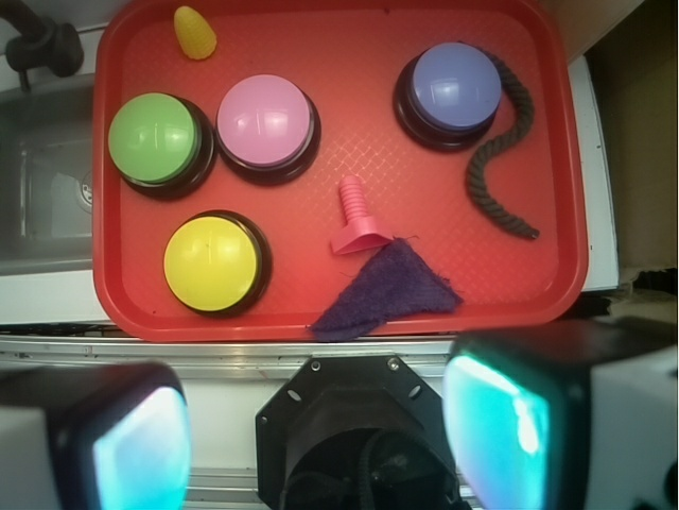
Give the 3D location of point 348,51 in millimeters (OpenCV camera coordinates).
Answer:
(23, -181, 297)

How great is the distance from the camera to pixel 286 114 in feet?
0.851

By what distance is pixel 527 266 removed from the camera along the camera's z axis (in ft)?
0.959

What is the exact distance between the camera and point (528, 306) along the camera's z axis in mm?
286

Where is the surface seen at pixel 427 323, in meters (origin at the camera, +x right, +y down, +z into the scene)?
(0.083, 0.050, 0.277)

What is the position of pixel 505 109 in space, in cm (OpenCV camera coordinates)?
(16.0, -13.1, 29.5)

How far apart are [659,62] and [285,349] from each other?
38.8cm

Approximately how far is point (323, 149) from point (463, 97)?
11.6cm

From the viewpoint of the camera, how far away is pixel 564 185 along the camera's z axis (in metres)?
0.289

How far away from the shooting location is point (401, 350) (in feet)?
0.903

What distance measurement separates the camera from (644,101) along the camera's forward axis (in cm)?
26.8

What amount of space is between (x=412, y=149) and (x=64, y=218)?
1.008 ft

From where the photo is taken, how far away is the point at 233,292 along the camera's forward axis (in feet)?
0.850

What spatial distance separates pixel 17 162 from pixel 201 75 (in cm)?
18.9

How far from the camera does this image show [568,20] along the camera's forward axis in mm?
273

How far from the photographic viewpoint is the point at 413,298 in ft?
0.899

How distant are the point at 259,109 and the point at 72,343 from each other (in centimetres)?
24.8

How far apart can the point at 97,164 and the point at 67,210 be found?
53mm
